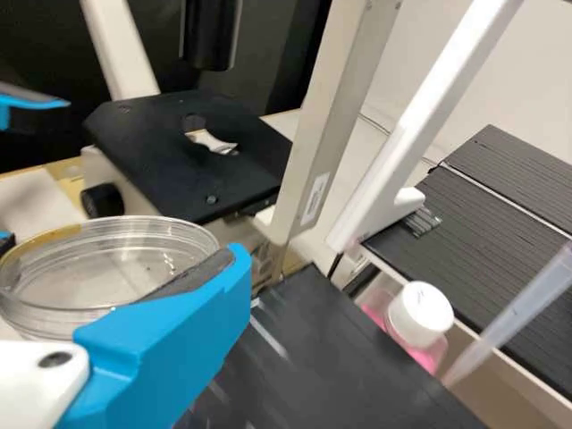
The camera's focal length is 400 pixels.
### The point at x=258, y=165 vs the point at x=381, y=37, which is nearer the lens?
Going with the point at x=381, y=37.

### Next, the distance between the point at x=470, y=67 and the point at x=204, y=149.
About 25.9 cm apart.

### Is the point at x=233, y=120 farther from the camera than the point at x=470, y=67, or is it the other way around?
The point at x=233, y=120 is the farther one.

